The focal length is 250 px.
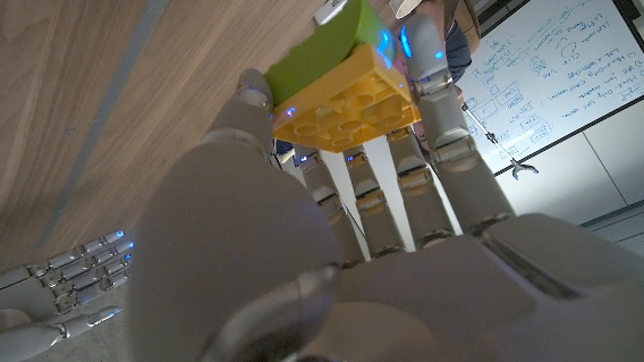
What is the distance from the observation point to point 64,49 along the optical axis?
0.267 m

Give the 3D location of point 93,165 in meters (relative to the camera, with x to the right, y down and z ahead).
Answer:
(-0.409, -0.026, 0.454)

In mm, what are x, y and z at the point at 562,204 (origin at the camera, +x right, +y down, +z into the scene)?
(1843, 168, 1905)

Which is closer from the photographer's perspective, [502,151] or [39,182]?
[39,182]

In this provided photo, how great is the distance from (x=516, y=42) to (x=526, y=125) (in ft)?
1.597

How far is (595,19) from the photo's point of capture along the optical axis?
1.448 metres

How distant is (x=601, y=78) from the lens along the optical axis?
1493mm

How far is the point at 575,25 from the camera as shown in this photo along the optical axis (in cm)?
148.3

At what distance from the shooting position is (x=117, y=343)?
30.40 inches

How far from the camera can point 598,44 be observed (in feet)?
4.812

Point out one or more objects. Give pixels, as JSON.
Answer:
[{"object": "legos", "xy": [339, 80]}]

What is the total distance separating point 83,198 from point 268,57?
0.468 m

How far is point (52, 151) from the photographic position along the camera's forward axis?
372 mm

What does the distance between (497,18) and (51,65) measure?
2112 mm

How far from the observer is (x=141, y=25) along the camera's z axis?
0.973ft

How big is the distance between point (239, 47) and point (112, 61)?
0.183m

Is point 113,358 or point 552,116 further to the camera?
point 552,116

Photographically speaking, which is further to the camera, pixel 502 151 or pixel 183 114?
pixel 502 151
